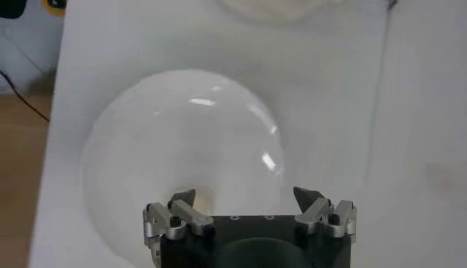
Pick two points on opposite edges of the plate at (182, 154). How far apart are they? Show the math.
Actual size ≈ 30.5 cm
Edges: (85, 194), (276, 124)
Size in the image = √((276 - 85)² + (194 - 124)²) = 203 px
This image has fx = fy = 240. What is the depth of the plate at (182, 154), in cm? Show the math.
Distance from the camera = focal length × actual size / size in the image = 240 × 30.5 / 203 = 36.1 cm
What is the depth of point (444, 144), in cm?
42.2
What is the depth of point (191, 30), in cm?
38.3
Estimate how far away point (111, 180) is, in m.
0.34
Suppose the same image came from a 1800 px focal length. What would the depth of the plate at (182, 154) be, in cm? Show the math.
Distance from the camera = focal length × actual size / size in the image = 1800 × 30.5 / 203 = 270.4 cm
